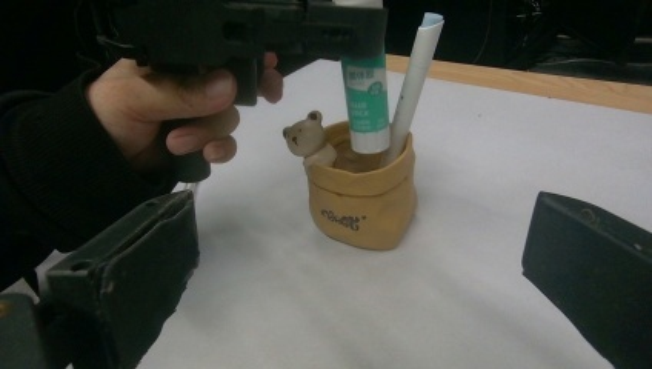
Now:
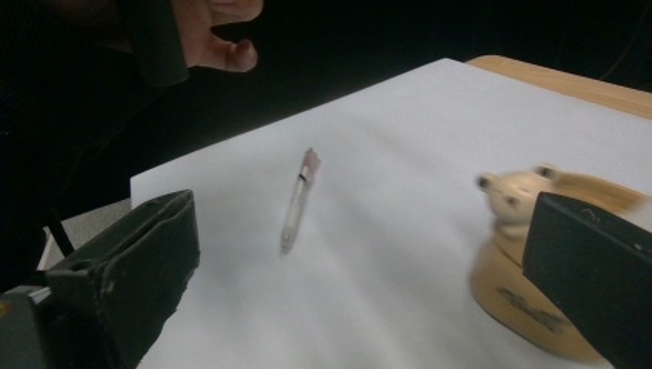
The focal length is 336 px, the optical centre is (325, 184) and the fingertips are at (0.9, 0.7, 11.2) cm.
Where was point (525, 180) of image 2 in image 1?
[303, 124]
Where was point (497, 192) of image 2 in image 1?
[289, 137]
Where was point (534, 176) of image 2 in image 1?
[308, 120]
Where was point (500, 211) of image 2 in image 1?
[293, 149]
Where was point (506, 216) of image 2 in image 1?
[296, 151]
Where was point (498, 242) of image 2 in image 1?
[307, 174]
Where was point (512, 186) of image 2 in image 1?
[295, 130]
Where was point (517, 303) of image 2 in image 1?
[332, 217]
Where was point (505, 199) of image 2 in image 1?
[292, 139]
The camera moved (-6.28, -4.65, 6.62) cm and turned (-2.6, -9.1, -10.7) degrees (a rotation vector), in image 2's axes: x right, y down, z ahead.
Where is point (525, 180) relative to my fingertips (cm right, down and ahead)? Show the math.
Match in image 1: (303, 124)
Lens distortion: small
Without the rotation = (303, 124) rotated by (2.6, 9.1, 10.7) degrees = (369, 110)
Parallax in x = 369 - 525 = -156 px
Pixels from centre = 369 - 325 = 44 px
Depth = (focal length * move right - pixels from centre * move ahead) / parallax = (336 * (-6.28) - 44 * 6.62) / (-156) = (-2110.08 - 291.28) / (-156) = -2401.36 / (-156) = 15.4 cm
Right of the camera = (x - centre x) * depth / focal length = (525 - 325) * 15.4 / 336 = 9.2 cm
Down from the camera = (y - centre y) * depth / focal length = (180 - 184) * 15.4 / 336 = -0.2 cm
Offset = (right, down, depth) - fingertips = (9.2, -0.2, 15.4) - (0.9, 0.7, 11.2) = (8.3, -0.9, 4.2) cm
Is that point where the fingertips would close? no
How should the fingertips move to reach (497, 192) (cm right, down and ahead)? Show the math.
Match in image 1: (289, 137)
Lens distortion: small
Without the rotation = (289, 137) rotated by (2.6, 9.1, 10.7) degrees = (353, 121)
Parallax in x = 353 - 497 = -144 px
Pixels from centre = 353 - 325 = 28 px
Depth = (focal length * move right - pixels from centre * move ahead) / parallax = (336 * (-6.28) - 28 * 6.62) / (-144) = (-2110.08 - 185.36) / (-144) = -2295.44 / (-144) = 15.9 cm
Right of the camera = (x - centre x) * depth / focal length = (497 - 325) * 15.9 / 336 = 8.1 cm
Down from the camera = (y - centre y) * depth / focal length = (192 - 184) * 15.9 / 336 = 0.4 cm
Offset = (right, down, depth) - fingertips = (8.1, 0.4, 15.9) - (0.9, 0.7, 11.2) = (7.2, -0.3, 4.7) cm
Is that point where the fingertips would close? no
